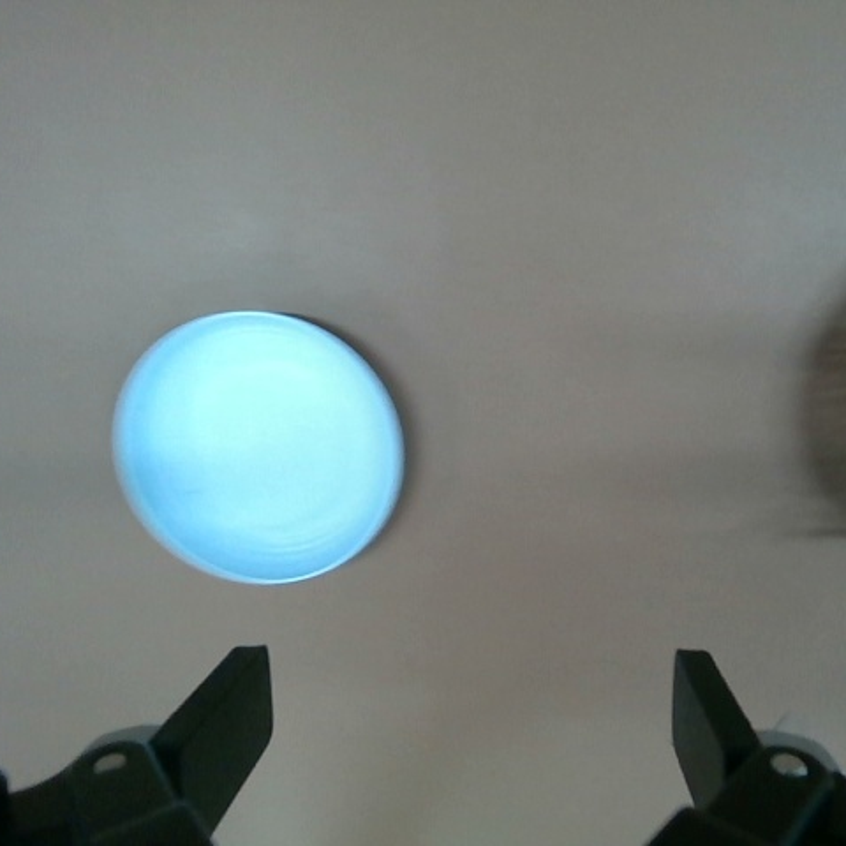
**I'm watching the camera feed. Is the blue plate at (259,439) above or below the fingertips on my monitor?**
above

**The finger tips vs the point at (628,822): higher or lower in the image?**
higher

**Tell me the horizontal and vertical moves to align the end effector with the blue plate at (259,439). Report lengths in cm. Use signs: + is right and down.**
(-17.5, -2.6)

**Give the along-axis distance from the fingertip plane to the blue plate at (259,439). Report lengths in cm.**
33.4

